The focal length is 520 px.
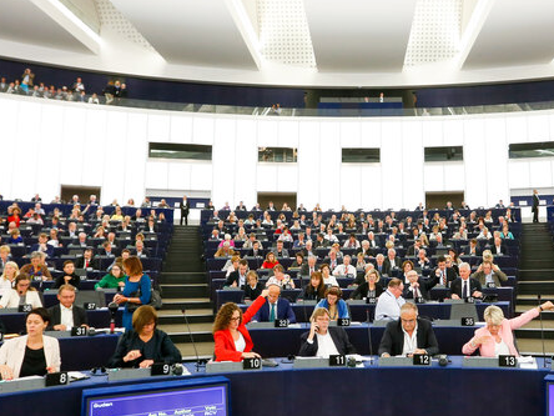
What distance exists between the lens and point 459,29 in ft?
62.0

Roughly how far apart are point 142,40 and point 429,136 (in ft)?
39.8

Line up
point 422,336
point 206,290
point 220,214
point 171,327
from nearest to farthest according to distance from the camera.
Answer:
1. point 422,336
2. point 171,327
3. point 206,290
4. point 220,214

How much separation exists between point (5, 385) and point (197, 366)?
130 centimetres

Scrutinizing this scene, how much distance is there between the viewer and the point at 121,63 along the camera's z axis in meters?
22.1

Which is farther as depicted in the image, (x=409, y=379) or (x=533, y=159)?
(x=533, y=159)

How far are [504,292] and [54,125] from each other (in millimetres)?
18022

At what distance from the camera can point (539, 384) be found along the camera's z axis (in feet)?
12.6

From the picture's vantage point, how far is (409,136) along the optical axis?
21188 millimetres

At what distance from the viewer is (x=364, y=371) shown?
434 cm

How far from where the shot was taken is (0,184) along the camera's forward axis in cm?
2029

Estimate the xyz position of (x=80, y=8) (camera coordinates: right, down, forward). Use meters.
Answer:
(-6.66, -7.00, 19.88)

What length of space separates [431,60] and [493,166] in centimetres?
520

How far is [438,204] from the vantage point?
21071 mm

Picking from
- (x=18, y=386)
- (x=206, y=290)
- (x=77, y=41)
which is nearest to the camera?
(x=18, y=386)

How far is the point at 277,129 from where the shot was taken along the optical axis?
71.9 feet

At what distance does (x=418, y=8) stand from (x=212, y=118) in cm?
916

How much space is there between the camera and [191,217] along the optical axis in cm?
2036

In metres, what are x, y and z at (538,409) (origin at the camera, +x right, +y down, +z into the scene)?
(2.10, 1.62, 3.85)

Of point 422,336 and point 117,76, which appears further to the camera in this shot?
point 117,76

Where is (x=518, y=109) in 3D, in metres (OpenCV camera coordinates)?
(9.82, -4.03, 19.74)

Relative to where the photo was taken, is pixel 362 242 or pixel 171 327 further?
pixel 362 242

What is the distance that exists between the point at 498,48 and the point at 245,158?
10792 millimetres
